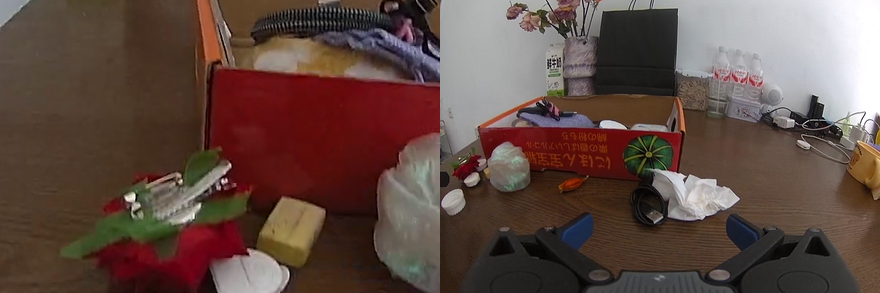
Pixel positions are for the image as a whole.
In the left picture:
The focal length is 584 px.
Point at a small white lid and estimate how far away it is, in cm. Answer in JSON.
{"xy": [248, 280], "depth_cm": 21.2}
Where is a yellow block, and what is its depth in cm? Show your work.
Location: (290, 230)
Edge pixels: (267, 218), (315, 242)
Apparent span = √((315 − 267)² + (242 − 218)²) = 54 px
Real span ≈ 2.3 cm
Distance = focal length × real span ÷ apparent span = 584 × 2.3 ÷ 54 = 24.9 cm
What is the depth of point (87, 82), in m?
0.397
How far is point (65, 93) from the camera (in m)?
0.382
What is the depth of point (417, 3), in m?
0.274
